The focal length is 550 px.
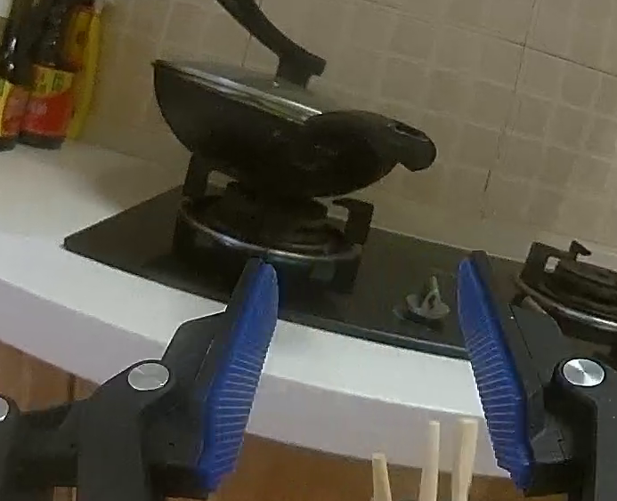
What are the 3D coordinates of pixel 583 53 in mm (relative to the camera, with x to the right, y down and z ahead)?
(476, -328, 816)

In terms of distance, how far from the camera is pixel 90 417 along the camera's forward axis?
0.078 m

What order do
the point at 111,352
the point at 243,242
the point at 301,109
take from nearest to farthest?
1. the point at 111,352
2. the point at 301,109
3. the point at 243,242

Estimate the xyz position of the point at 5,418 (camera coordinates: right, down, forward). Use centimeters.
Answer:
(-4.9, 3.0, 7.7)

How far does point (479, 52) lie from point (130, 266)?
67.8 centimetres

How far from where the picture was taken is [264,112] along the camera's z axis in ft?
1.568

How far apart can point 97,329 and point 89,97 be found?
655 millimetres

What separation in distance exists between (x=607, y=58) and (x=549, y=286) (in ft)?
1.556

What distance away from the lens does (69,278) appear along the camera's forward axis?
1.240 ft

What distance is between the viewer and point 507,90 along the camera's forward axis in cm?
84.3

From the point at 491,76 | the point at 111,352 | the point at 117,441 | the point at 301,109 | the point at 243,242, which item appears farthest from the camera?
the point at 491,76

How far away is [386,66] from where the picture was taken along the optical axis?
2.782 ft

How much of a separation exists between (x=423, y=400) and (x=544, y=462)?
28.4cm

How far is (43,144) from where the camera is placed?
736 millimetres

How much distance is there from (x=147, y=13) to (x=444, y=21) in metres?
0.511

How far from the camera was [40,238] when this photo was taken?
426 millimetres

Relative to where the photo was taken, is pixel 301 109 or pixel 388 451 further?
pixel 301 109

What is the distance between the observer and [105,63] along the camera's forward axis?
0.875m

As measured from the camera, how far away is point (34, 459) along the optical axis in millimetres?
74

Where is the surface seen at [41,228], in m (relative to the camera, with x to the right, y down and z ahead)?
(-0.239, -0.010, 0.450)

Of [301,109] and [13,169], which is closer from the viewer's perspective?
[301,109]

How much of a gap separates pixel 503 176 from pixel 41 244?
28.73 inches
